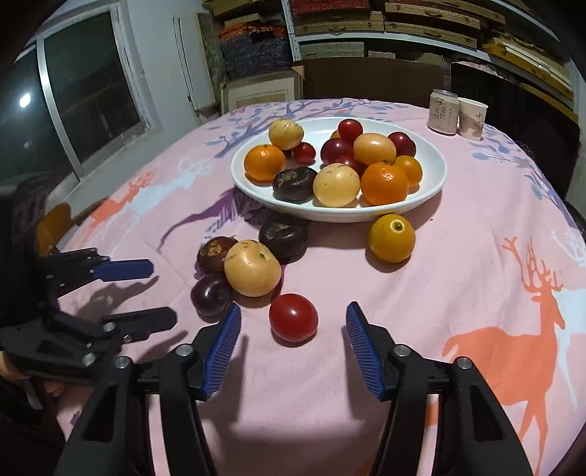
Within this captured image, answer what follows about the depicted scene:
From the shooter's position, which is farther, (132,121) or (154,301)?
(132,121)

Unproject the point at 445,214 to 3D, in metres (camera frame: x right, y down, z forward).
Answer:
(0.152, -0.036, 0.190)

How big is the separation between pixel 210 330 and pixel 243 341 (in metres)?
0.056

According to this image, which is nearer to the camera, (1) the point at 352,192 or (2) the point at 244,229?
(1) the point at 352,192

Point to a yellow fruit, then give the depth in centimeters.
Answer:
(253, 268), 14.4 centimeters

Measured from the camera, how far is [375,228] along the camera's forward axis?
155mm

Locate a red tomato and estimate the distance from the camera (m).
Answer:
(293, 318), 0.123 m

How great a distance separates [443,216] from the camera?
0.616ft

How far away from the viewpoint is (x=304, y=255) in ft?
0.609

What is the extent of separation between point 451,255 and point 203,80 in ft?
5.867

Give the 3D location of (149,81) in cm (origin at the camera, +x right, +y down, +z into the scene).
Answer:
(-89.0, -103.6, 87.1)

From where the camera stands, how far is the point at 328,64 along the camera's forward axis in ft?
3.223

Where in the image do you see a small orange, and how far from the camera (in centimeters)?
[392,238], 14.6 centimeters

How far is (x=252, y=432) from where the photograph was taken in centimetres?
9.8

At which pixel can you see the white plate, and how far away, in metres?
[436, 172], 0.201 metres

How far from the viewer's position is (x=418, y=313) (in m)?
0.131

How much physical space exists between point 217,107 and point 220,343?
1.839m

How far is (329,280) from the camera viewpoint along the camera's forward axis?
0.544ft

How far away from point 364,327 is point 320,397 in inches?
2.12

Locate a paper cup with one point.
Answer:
(473, 119)

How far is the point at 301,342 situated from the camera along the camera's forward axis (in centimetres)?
13.5

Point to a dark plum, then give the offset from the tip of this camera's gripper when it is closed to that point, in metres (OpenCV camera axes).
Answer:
(211, 294), offset (-0.058, -0.006, 0.018)

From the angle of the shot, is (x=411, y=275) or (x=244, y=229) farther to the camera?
(x=244, y=229)
